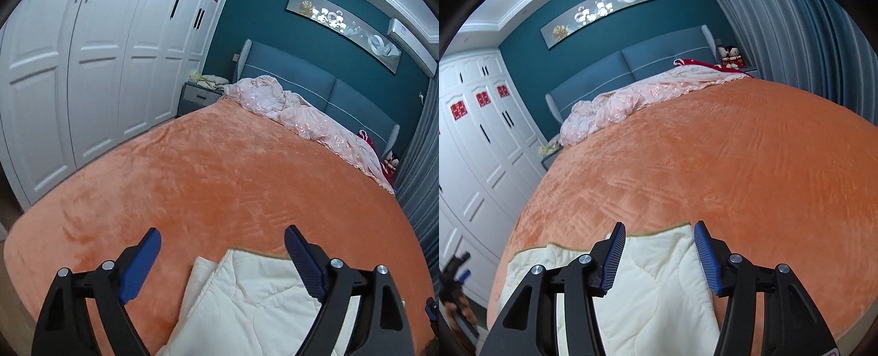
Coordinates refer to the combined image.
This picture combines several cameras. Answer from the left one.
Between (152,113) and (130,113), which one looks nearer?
(130,113)

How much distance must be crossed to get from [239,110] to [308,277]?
1.220m

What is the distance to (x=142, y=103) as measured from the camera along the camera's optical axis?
121.6 centimetres

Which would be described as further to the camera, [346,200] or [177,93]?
[177,93]

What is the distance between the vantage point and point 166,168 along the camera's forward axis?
0.471 metres

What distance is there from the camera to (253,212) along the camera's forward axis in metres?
0.440

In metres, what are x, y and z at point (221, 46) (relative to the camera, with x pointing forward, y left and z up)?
(1.590, -0.024, 1.450)

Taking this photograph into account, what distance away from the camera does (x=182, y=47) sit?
1243 mm

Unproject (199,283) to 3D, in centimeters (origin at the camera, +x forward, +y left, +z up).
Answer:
(25.0, 3.2, -17.1)

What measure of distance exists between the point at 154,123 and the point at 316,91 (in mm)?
1551

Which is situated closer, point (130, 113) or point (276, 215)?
point (276, 215)

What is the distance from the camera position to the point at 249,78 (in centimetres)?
139.6

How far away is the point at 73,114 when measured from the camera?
67.7 cm

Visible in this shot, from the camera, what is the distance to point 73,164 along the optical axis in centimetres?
82.4

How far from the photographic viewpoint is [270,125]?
113.1 centimetres

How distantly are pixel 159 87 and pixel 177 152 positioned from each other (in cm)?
109.2

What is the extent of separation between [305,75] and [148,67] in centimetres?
139.0
